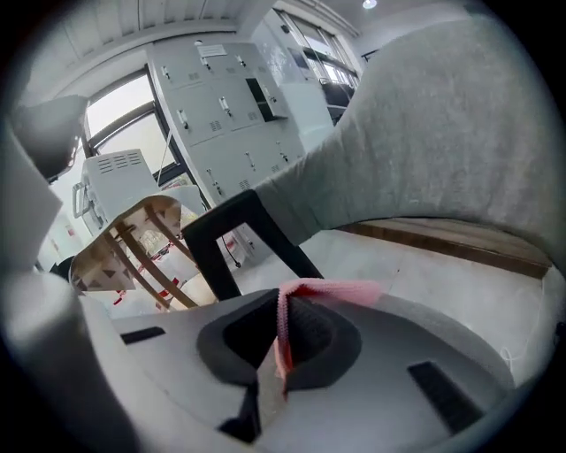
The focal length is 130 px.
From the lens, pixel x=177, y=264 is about 909 mm away.
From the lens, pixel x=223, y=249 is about 1042 mm away.
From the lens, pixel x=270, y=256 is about 1025 mm away.
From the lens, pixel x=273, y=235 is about 195 mm away.
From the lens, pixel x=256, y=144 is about 865 mm away.
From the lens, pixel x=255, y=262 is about 1019 mm away.
